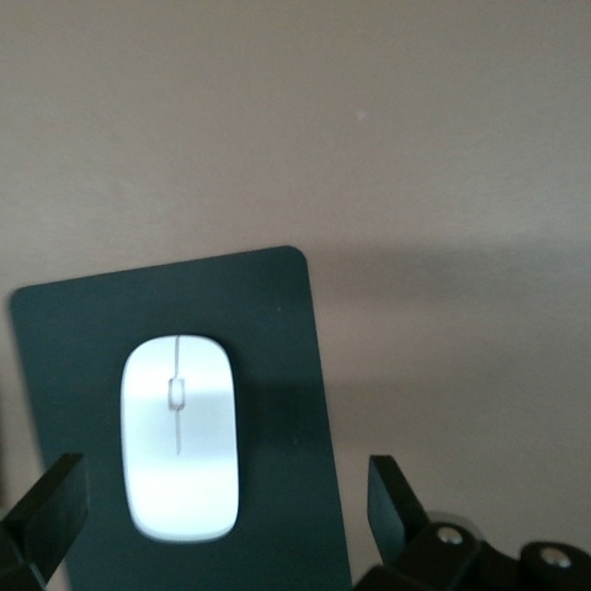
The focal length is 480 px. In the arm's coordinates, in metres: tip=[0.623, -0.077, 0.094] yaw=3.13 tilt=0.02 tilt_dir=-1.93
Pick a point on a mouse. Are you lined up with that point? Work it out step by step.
Mouse: pixel (177, 437)
Where the gripper would land: (236, 411)
Gap right in the picture ≈ -0.030 m
Gap up in the picture ≈ -0.012 m
Picture right, in the arm's axes = (cos(yaw), sin(yaw)) = (cos(3.13), sin(3.13)) = (-1.000, 0.012)
Picture up, in the arm's axes = (-sin(yaw), cos(yaw)) = (-0.012, -1.000)
Move = gap right × picture right + gap up × picture up = -0.030 × (-1.000, 0.012) + (-0.012) × (-0.012, -1.000) = (0.030, 0.012) m
Goal = tip + move = (0.623, -0.077) + (0.030, 0.012) = (0.653, -0.065) m
Length of the move = √(0.030² + 0.012²) = 0.032 m
Lined up (within 0.02 m)? 0.032 ≥ 0.02, so no
